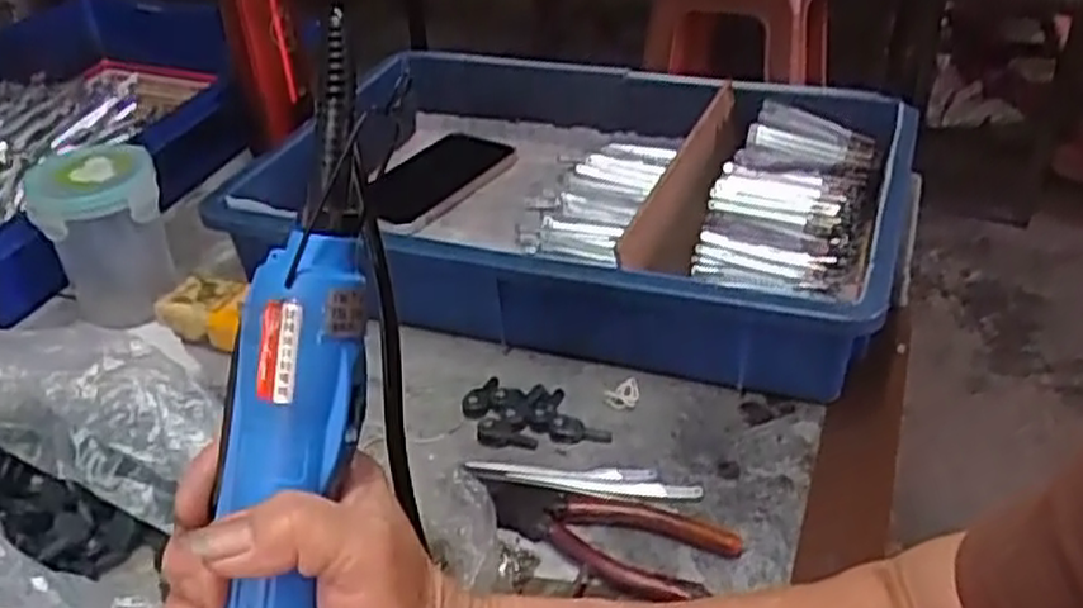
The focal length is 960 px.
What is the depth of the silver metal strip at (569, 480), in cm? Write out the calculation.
Endpoints: (471, 472), (703, 488)
Physical size ≈ 12.4 cm
Size in the image = √((703 - 471)² + (488 - 472)²) = 233 px
Distance from the camera = focal length × physical size / size in the image = 960 × 12.4 / 233 = 51.1 cm
